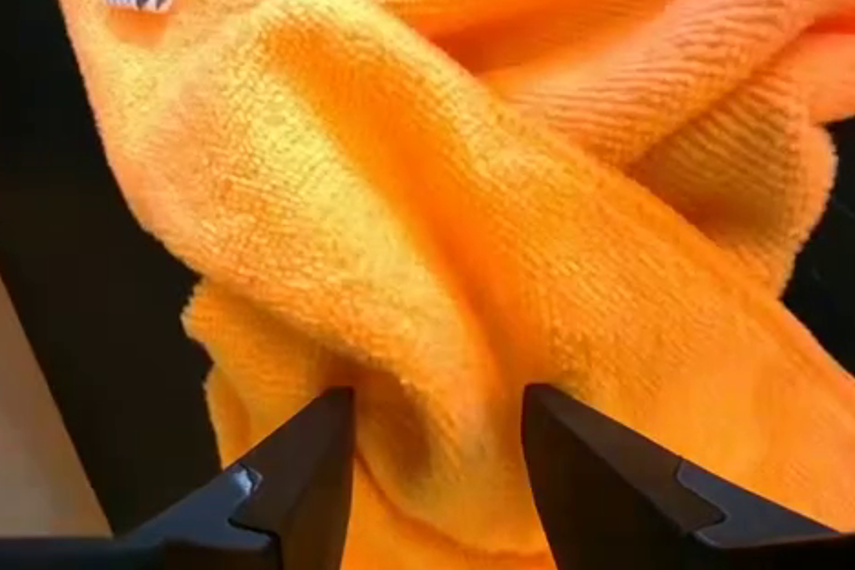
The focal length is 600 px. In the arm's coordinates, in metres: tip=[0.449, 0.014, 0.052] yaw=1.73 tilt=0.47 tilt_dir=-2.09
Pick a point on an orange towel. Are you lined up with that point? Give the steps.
Orange towel: at (510, 229)
Going straight down, the gripper lands at: (455, 419)
Error right in the image ≈ 0.010 m
Error up in the image ≈ 0.034 m
Image right, in the arm's axes = (cos(yaw), sin(yaw)) = (cos(1.73), sin(1.73)) = (-0.159, 0.987)
Image up, in the arm's axes = (-sin(yaw), cos(yaw)) = (-0.987, -0.159)
Move = error right × image right + error up × image up = 0.010 × (-0.159, 0.987) + 0.034 × (-0.987, -0.159) = (-0.035, 0.004) m
Goal = tip + move = (0.449, 0.014) + (-0.035, 0.004) = (0.414, 0.018) m
Distance to move = √((-0.035)² + 0.004²) = 0.035 m
Lined up (within 0.02 m)? 0.035 ≥ 0.02, so no
